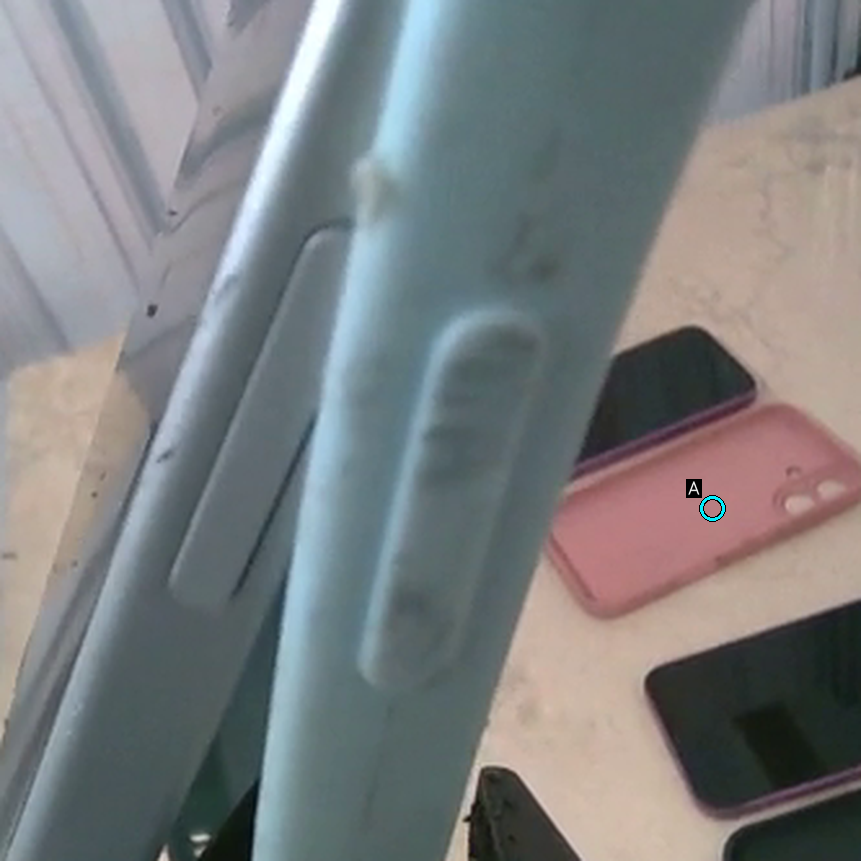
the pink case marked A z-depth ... 48.8 centimetres
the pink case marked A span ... 15.2 centimetres
